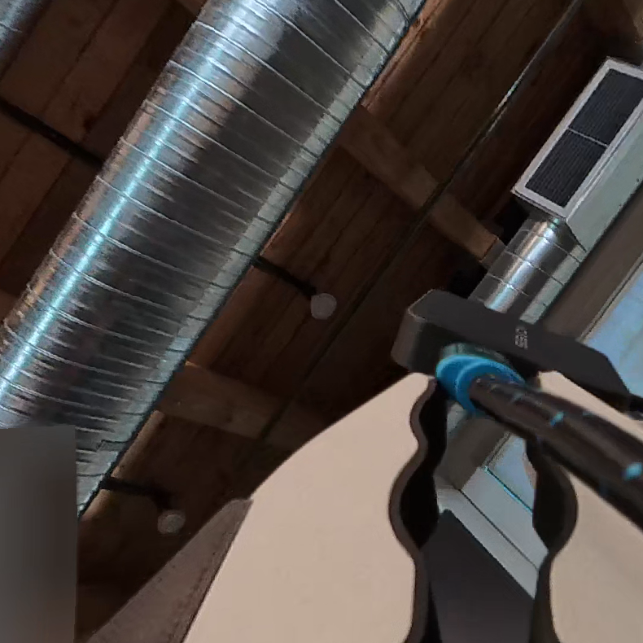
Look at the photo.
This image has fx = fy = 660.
<question>Compared with the point at (379, 67), is the point at (188, 509) farther from the camera? Write 1 for yes and 0 for no.</question>
<answer>1</answer>
<question>farther from camera: the point at (182, 530) than the point at (0, 282)? Write 1 for yes and 0 for no.</question>
<answer>1</answer>
<question>How far back from the lens is the point at (537, 28)?</question>
<answer>Approx. 3.1 m.</answer>
<question>Range to the point at (257, 407)?</question>
<answer>Approx. 3.1 m.</answer>
<question>So how far is the point at (528, 329) from the point at (182, 530)?</question>
<answer>Approx. 3.5 m.</answer>
<question>How much distance separates the camera from the point at (528, 329)?</question>
<answer>Approx. 0.2 m.</answer>
<question>Please compute the straight-line distance between the point at (257, 407) and the point at (379, 67).</question>
<answer>Approx. 1.6 m.</answer>
